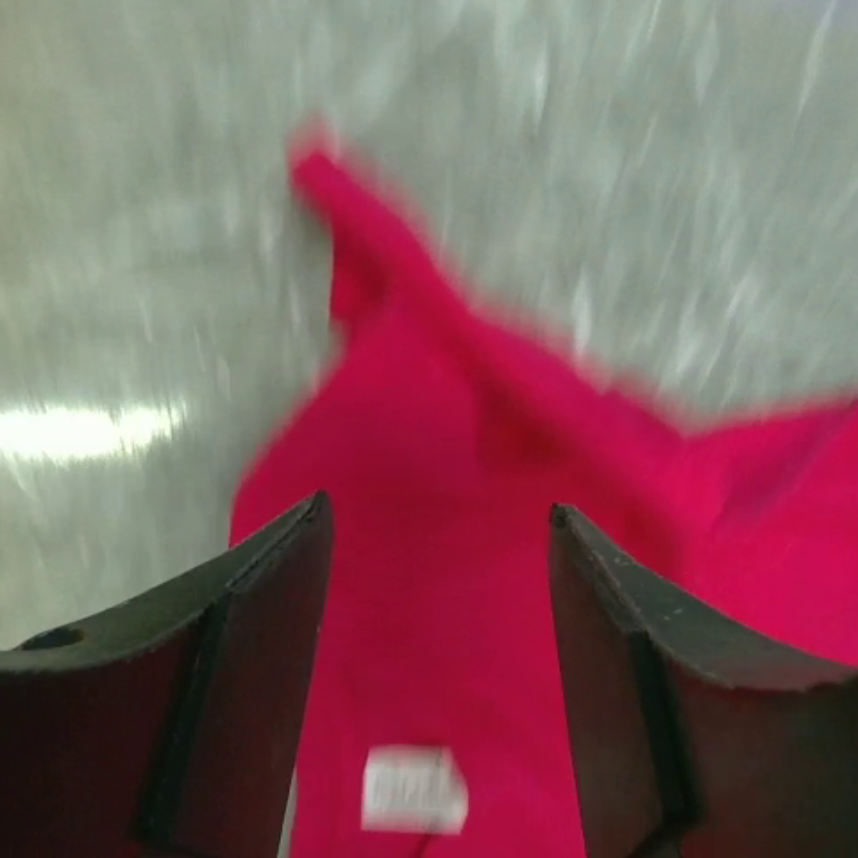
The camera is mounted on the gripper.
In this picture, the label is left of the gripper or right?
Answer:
left
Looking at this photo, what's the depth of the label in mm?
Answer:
Estimated at 289 mm.
